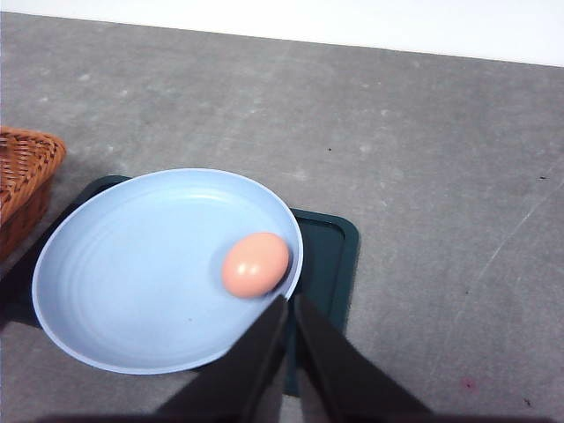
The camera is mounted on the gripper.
Question: Depth reading at pixel (249, 38)? Use mm. Tell me briefly.
Answer: Around 681 millimeters.

Question: I'd like the distance from the camera to pixel (321, 122). Use mm. Answer in a sentence.
Answer: I'd estimate 498 millimeters.

Question: From this vantage point, how far off is pixel (371, 214)? Use mm. Tell me briefly.
Answer: Close to 384 millimeters.

Question: Let me know the depth of pixel (279, 361). Use mm. Tell me briefly.
Answer: Roughly 89 millimeters from the viewpoint.

